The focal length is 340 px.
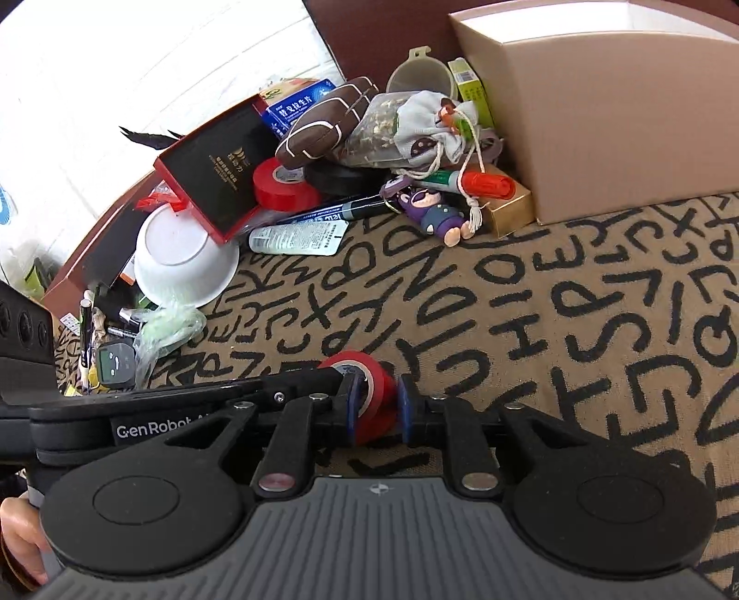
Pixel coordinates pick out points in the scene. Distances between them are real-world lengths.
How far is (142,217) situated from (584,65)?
0.440 m

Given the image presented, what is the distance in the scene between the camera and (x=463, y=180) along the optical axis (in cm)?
19.6

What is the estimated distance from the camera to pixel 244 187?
29.8 cm

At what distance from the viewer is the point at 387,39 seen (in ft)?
1.133

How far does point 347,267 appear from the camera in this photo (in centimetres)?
25.5

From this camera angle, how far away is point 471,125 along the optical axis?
19.2 cm

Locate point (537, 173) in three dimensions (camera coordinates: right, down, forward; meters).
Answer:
(0.089, -0.070, 0.172)

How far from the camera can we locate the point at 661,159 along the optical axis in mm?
143

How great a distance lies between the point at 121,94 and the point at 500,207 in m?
0.628

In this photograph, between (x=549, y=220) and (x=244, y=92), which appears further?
(x=244, y=92)

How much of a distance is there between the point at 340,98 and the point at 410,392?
23.4 cm

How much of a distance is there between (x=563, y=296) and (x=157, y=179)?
63.5 cm

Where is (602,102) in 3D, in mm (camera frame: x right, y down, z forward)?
(114, -101, 129)

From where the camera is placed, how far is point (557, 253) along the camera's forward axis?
182mm

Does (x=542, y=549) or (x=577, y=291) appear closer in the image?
(x=542, y=549)

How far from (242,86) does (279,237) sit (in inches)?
11.93

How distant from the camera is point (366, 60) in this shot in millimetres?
369

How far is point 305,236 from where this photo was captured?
0.288 m

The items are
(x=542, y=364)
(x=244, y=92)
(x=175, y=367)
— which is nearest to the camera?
(x=542, y=364)

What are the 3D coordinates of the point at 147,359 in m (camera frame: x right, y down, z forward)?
(-0.193, 0.051, 0.237)

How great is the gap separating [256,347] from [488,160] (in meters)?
0.212

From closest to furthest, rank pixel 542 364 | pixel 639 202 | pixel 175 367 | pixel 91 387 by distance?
pixel 542 364 < pixel 639 202 < pixel 175 367 < pixel 91 387

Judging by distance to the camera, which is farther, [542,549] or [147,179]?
[147,179]
